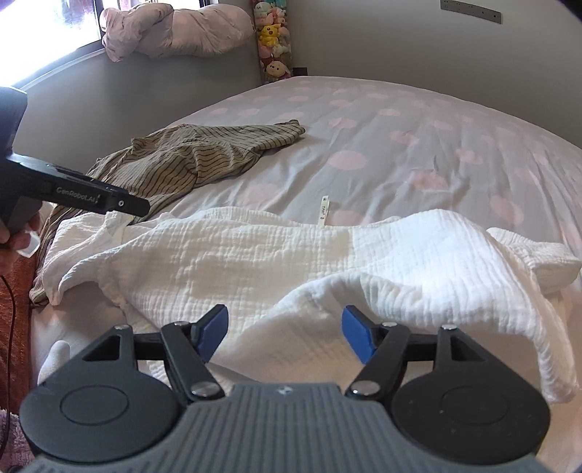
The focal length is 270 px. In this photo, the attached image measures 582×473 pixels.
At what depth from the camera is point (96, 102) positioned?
100.5cm

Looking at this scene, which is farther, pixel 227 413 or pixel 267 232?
pixel 267 232

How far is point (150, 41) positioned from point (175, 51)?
204 mm

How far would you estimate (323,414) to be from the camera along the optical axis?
0.046 meters

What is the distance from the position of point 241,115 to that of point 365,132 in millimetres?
369

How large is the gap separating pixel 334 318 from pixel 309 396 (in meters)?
0.115

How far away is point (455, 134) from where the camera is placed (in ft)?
1.701

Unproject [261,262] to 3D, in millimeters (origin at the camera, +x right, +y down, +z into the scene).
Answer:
(-21, 14, 230)

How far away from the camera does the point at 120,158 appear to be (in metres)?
0.516

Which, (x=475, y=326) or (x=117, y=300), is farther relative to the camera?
(x=117, y=300)

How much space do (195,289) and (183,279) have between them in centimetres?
1.7

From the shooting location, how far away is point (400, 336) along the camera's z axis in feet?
0.269

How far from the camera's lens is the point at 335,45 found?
1.517m

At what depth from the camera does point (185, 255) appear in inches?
9.49

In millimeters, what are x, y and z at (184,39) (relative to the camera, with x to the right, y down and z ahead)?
(-575, -1157, 1114)

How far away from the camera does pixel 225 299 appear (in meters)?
0.211

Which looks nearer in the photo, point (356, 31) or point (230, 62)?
point (356, 31)
